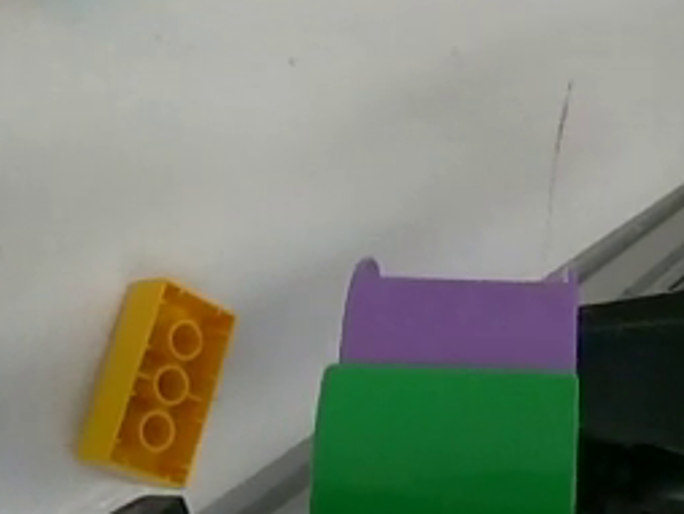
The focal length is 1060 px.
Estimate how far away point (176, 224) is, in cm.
37.4
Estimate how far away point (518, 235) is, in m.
0.529
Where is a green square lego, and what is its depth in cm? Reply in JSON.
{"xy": [442, 507], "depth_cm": 13.0}
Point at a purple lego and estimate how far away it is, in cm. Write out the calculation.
Location: (402, 321)
Endpoints: (345, 311), (576, 323)
Apparent span = √((576 - 345)² + (323 - 311)²) = 231 px
Physical span ≈ 3.2 cm
Distance = focal length · physical span / apparent span = 1060 · 3.2 / 231 = 14.7 cm
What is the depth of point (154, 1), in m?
0.367
